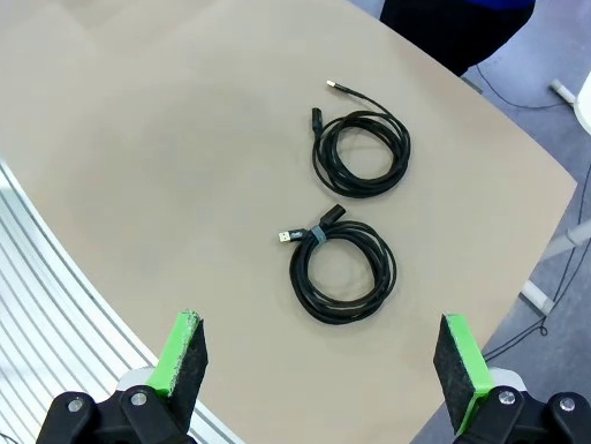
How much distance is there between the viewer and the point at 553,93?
1.710m

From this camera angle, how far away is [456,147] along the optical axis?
1.876 ft

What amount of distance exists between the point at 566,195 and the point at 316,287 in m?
0.420

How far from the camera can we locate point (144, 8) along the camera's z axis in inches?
25.15

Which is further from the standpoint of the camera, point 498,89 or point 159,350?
point 498,89

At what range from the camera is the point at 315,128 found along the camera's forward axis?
0.561 metres

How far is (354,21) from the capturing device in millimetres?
638

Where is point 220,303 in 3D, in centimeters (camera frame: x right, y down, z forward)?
(-9.1, 10.0, 49.6)

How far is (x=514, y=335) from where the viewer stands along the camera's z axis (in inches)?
54.00

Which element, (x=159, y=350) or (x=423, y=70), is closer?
(x=159, y=350)

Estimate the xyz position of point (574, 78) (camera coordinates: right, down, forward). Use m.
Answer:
(1.462, -0.750, 1.749)

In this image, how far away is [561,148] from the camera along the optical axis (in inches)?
63.83

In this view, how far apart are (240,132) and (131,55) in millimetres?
242

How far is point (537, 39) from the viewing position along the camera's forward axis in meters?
1.817

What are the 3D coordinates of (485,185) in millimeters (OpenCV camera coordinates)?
(273, -53, 556)

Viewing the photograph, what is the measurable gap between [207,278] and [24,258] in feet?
1.344

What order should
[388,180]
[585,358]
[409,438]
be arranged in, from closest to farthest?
[409,438]
[388,180]
[585,358]

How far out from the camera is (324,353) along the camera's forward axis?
0.482 meters

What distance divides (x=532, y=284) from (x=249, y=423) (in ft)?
4.369

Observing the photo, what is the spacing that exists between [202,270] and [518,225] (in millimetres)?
441

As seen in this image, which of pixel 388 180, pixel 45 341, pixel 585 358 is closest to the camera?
pixel 388 180

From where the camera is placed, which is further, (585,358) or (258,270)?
(585,358)

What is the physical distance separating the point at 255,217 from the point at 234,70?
0.774 ft
